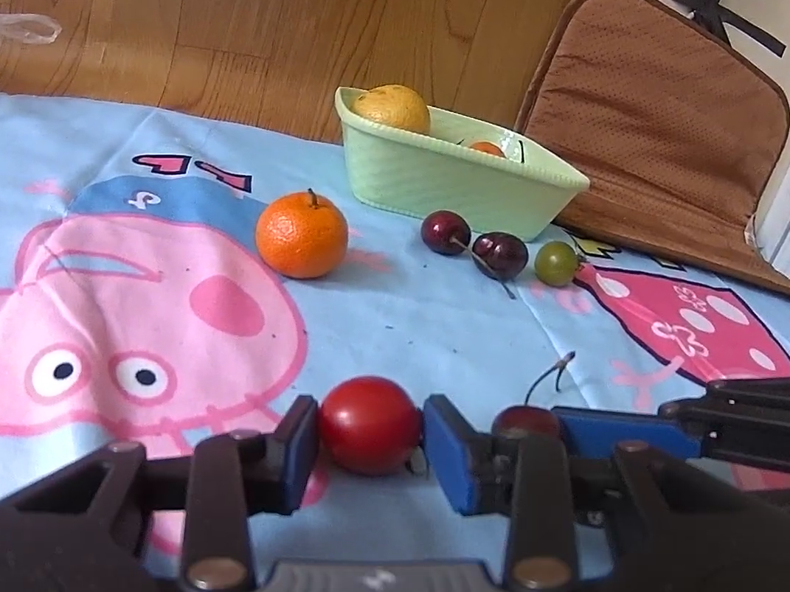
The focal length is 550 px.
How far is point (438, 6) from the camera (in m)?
0.453
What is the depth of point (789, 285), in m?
0.465
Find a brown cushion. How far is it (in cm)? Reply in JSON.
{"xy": [674, 128], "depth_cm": 52.3}
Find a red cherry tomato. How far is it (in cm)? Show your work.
Location: (371, 427)
Endpoints: (369, 376), (369, 475)
Size in pixels = 475 - 376 = 99 px
Actual size ≈ 2.8 cm
Depth = focal length · actual size / size in pixels = 550 · 2.8 / 99 = 15.6 cm
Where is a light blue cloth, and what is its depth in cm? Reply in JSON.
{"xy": [71, 161], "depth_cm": 28.6}
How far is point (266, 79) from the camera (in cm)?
47.0
